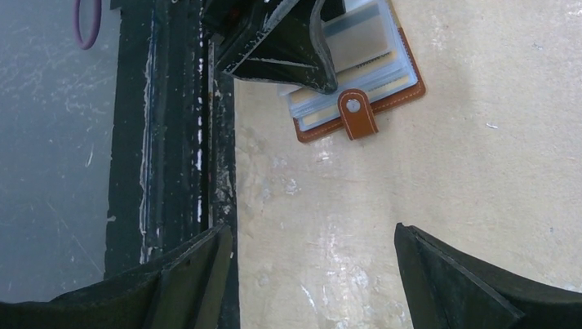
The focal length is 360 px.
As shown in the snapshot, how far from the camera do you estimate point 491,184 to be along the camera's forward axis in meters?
0.22

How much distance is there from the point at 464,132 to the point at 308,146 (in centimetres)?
11.6

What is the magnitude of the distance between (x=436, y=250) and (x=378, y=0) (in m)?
0.21

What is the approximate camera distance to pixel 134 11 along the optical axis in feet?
1.30

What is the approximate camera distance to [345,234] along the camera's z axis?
0.852ft

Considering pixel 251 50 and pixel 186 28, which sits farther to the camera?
pixel 186 28

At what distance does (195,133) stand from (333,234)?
16.2 cm

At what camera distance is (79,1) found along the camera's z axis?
445 millimetres

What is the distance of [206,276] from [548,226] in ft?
0.66

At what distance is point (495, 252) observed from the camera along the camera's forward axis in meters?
0.21

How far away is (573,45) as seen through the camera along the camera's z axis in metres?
0.21

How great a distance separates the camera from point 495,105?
22.4cm

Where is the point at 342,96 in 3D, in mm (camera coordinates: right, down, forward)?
(35, -45, 234)

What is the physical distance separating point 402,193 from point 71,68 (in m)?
0.41

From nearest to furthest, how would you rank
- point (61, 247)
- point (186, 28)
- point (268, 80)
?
point (268, 80) → point (186, 28) → point (61, 247)

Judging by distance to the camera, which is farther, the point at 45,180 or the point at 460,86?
the point at 45,180

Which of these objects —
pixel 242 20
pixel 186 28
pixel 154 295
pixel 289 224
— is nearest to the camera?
pixel 154 295

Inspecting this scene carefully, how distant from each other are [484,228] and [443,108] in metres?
0.09

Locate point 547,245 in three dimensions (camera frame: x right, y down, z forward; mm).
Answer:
(154, 49, 201)

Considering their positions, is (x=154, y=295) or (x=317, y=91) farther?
(x=317, y=91)

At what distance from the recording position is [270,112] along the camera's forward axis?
0.31 meters

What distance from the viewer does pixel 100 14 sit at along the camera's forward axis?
0.42m

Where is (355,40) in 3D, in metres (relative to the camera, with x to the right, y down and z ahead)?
(0.048, -0.092, 0.258)
